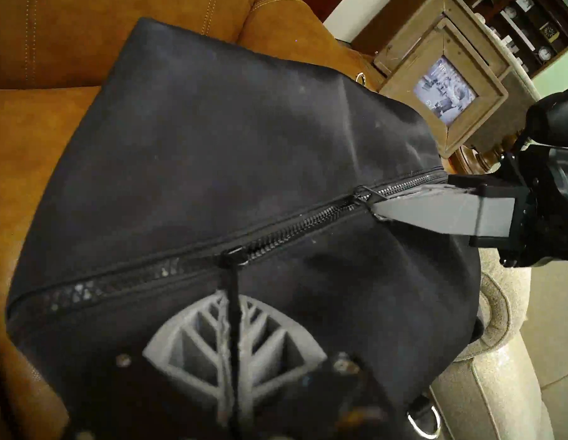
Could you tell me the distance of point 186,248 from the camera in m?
0.112

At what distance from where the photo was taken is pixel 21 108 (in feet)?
1.039

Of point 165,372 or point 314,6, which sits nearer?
point 165,372

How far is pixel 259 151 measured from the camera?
0.147 meters

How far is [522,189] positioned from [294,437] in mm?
196

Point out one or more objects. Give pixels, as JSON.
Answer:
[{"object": "small metal ring", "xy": [423, 424]}]

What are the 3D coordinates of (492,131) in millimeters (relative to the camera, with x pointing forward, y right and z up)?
(976, 680, 285)

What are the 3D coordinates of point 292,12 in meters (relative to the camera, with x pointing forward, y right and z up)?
(0.601, 0.027, 0.430)

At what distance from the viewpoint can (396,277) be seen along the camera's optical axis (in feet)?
0.567

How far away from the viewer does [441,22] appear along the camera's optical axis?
2.265 feet

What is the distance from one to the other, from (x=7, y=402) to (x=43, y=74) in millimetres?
425

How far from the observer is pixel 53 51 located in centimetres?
35.0

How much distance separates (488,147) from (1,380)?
127.0 centimetres

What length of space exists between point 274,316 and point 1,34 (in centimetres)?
49.1

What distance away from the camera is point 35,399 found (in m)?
0.209

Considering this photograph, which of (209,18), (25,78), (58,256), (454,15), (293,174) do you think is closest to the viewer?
(58,256)

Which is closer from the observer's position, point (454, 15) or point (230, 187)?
point (230, 187)

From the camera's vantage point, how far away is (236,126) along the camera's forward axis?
13.8 cm
